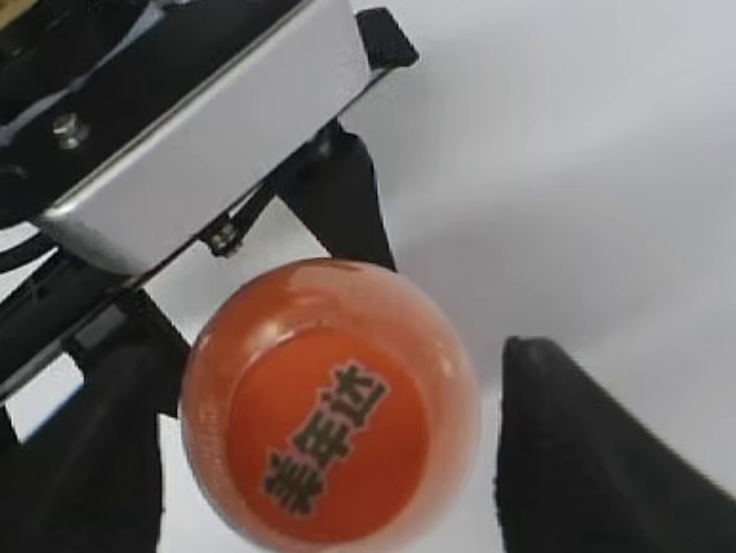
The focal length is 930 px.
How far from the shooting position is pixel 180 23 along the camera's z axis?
7.02 inches

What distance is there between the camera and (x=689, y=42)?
0.382m

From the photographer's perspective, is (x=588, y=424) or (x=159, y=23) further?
(x=159, y=23)

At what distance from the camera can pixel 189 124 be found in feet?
0.550

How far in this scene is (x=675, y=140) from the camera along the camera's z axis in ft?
1.242

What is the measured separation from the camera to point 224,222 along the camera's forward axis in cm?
23.5

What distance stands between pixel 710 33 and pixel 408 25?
4.82 inches

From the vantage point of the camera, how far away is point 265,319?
17.1 cm

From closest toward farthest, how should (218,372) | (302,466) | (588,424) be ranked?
1. (588,424)
2. (302,466)
3. (218,372)

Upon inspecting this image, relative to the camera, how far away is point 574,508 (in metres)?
0.093

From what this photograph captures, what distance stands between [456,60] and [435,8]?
0.024 m

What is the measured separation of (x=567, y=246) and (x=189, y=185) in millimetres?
231

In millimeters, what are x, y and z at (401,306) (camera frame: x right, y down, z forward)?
(6, 6, 180)

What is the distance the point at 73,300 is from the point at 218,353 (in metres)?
0.090

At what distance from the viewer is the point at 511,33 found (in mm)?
383

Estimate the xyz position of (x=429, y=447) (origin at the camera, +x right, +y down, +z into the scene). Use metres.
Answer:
(0.009, 0.024, 0.132)

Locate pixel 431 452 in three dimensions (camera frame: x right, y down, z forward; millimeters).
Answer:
(9, 24, 132)

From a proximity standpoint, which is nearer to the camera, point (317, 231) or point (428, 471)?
point (428, 471)

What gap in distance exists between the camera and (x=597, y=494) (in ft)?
0.282

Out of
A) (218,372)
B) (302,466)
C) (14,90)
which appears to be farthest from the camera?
(14,90)

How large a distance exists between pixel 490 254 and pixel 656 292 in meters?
0.066

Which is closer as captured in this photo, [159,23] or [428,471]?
[428,471]

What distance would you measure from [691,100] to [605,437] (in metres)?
0.318
